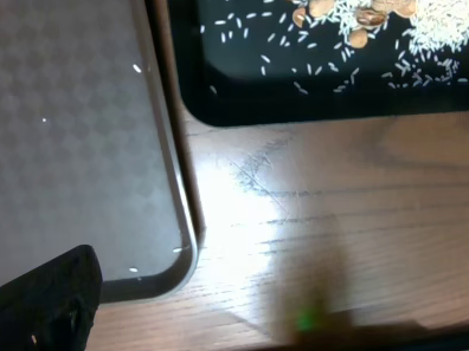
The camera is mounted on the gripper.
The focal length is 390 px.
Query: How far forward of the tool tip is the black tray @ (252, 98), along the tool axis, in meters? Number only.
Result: 0.189
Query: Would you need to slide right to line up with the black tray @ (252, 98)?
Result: No
